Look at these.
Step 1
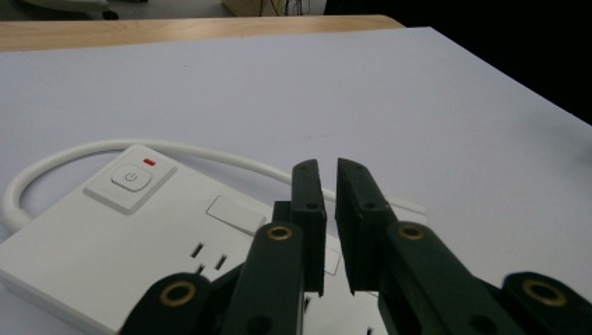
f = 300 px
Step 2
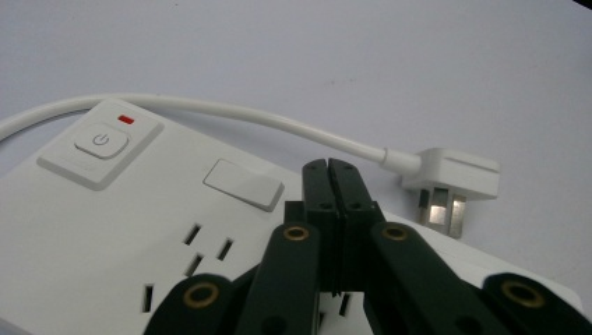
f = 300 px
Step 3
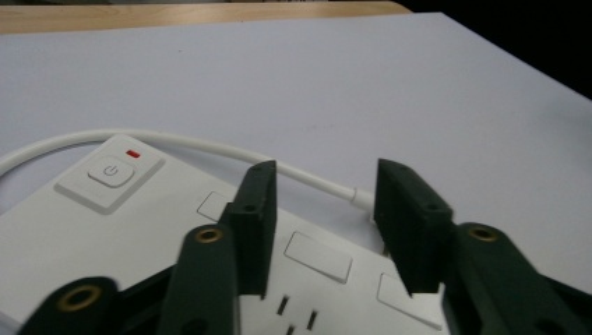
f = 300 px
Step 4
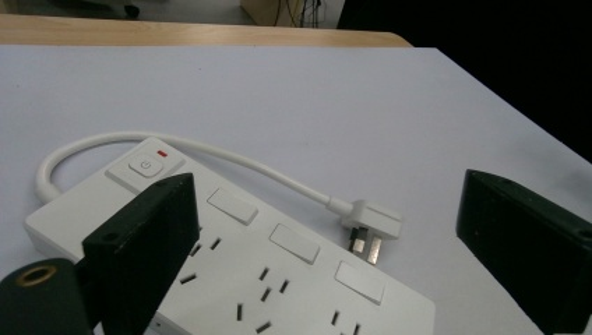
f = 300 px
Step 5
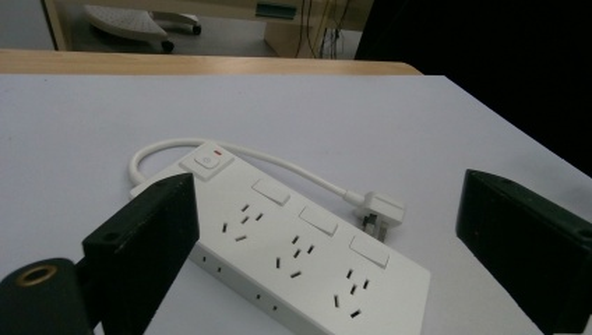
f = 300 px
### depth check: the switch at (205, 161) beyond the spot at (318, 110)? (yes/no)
no

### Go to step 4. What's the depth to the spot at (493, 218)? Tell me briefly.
Its depth is about 8.2 cm.

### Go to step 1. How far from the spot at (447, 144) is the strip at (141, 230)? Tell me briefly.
The distance is about 28.2 cm.

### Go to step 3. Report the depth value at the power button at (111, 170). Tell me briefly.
Looks like 13.9 cm.

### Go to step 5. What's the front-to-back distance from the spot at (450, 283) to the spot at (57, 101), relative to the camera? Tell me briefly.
The gap is 4.0 cm.

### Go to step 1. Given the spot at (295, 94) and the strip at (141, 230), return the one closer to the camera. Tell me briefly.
The strip at (141, 230), I think.

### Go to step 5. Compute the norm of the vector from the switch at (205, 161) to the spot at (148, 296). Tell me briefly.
I get 18.3 cm.

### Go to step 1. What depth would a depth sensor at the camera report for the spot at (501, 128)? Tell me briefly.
Roughly 35.3 cm.

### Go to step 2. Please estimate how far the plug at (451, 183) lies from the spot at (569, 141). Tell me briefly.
Roughly 15.1 cm.

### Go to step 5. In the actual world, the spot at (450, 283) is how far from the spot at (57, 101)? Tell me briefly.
Just about 40.0 cm.

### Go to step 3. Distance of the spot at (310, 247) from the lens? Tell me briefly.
It's about 13.7 cm away.

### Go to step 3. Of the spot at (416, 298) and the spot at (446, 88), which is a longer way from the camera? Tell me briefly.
My answer is the spot at (446, 88).

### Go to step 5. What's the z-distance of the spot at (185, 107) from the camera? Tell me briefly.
Roughly 33.8 cm.

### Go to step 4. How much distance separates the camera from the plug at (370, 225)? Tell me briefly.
The depth is 20.0 cm.

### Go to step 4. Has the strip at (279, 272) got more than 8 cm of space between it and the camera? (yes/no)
yes

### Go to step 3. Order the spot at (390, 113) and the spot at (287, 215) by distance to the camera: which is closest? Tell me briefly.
I'd say the spot at (287, 215).

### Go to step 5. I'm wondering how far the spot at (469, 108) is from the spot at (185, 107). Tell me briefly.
About 49.3 cm apart.

